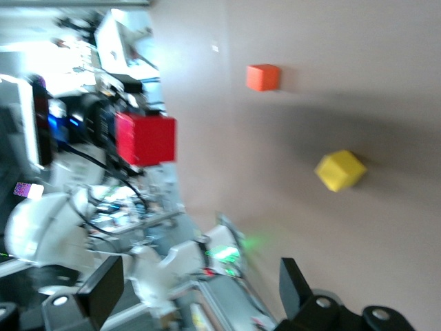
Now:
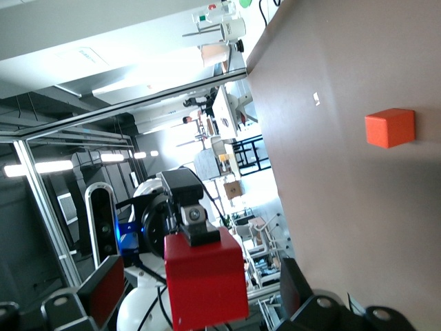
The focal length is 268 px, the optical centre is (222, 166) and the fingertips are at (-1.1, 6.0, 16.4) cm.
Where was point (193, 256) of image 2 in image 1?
[149, 120]
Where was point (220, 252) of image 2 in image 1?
[162, 120]
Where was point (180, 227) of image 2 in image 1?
[129, 109]
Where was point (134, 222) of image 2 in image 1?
[64, 118]
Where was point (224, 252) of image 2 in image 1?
[165, 120]
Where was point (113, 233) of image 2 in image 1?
[47, 121]
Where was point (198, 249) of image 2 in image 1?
[150, 117]
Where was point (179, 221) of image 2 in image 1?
[128, 105]
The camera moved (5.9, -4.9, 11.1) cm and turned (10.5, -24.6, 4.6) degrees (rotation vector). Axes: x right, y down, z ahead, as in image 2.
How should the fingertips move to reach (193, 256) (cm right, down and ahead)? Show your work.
Same point in image 1: (149, 120)
Lens distortion: small
Without the rotation = (149, 120) rotated by (-10.5, 24.6, -4.6) degrees = (265, 172)
Disparity in y = 172 − 256 = -84 px
Pixels from centre = 172 − 166 = 6 px
Depth = (focal length × move down − pixels from centre × move ahead) ÷ disparity = (268 × (-4.9) − 6 × 11.1) ÷ (-84) = (-1313.2 − 66.6) ÷ (-84) = -1379.8 ÷ (-84) = 16.4 cm
Right of the camera = (x − centre x) × depth ÷ focal length = (193 − 222) × 16.4 ÷ 268 = -1.8 cm
Down from the camera = (y − centre y) × depth ÷ focal length = (256 − 166) × 16.4 ÷ 268 = 5.5 cm
From the fingertips = (right, down, depth) − fingertips = (-1.8, 5.5, 16.4) − (-1.1, 6.0, 16.4) = (-0.7, -0.5, 0.0) cm
Would closing now pinch that exact spot? yes
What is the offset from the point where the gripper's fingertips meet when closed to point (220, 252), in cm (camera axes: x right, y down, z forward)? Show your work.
Same point in image 1: (162, 120)
Lens distortion: small
Without the rotation = (162, 120) rotated by (-10.5, 24.6, -4.6) degrees = (278, 171)
Disparity in y = 171 − 252 = -81 px
Pixels from centre = 171 − 166 = 5 px
Depth = (focal length × move down − pixels from centre × move ahead) ÷ disparity = (268 × (-4.9) − 5 × 11.1) ÷ (-81) = (-1313.2 − 55.5) ÷ (-81) = -1368.7 ÷ (-81) = 16.9 cm
Right of the camera = (x − centre x) × depth ÷ focal length = (220 − 222) × 16.9 ÷ 268 = -0.1 cm
Down from the camera = (y − centre y) × depth ÷ focal length = (252 − 166) × 16.9 ÷ 268 = 5.4 cm
From the fingertips = (right, down, depth) − fingertips = (-0.1, 5.4, 16.9) − (-1.1, 6.0, 16.4) = (1.0, -0.6, 0.5) cm
Would closing now pinch that exact spot? maybe
